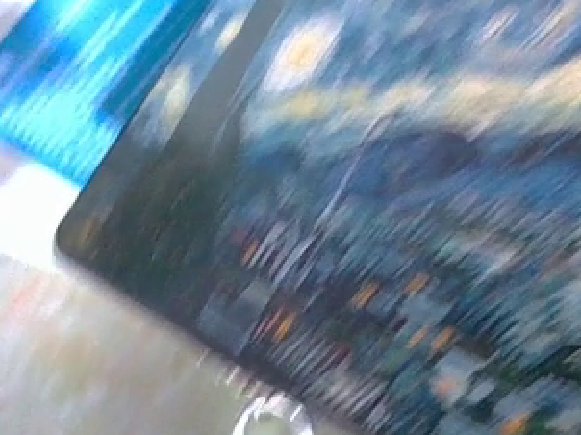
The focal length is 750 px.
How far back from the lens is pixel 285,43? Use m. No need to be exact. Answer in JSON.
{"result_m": 0.25}
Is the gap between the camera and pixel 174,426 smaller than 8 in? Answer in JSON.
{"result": false}
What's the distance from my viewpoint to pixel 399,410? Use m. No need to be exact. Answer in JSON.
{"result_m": 0.14}
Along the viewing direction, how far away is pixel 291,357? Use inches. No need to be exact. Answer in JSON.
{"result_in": 7}
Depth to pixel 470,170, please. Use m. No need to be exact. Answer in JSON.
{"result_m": 0.16}
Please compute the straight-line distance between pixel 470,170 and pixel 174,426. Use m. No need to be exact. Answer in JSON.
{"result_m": 0.22}
